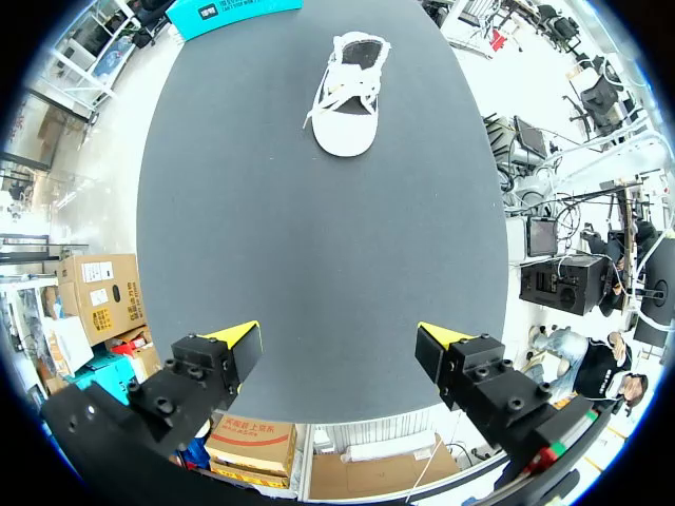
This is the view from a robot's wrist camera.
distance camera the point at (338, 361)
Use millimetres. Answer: Roughly 318 millimetres.
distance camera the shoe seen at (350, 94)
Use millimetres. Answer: Roughly 238 millimetres.
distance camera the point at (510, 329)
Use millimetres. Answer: Roughly 1122 millimetres.
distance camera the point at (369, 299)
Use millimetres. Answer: Roughly 318 millimetres.
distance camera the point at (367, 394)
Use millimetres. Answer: Roughly 320 millimetres.
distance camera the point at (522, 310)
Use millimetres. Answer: Roughly 1122 millimetres.
